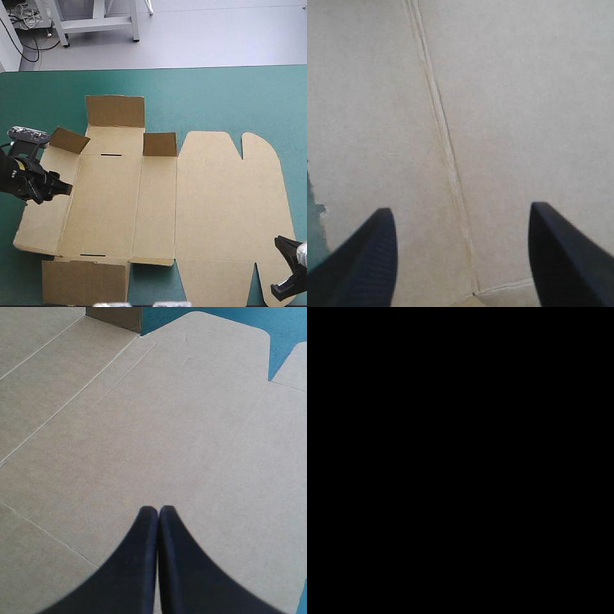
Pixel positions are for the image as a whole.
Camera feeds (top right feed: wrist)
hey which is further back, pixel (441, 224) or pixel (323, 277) pixel (441, 224)
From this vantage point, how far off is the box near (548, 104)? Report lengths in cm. 28.4 cm
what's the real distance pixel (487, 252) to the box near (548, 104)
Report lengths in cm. 12.7 cm
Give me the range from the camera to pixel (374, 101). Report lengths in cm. 28.5 cm
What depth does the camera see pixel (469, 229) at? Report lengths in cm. 28.9 cm
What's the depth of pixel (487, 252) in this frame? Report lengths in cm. 29.0 cm
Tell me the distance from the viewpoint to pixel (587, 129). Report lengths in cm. 28.5 cm
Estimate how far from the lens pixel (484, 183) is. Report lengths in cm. 28.7 cm
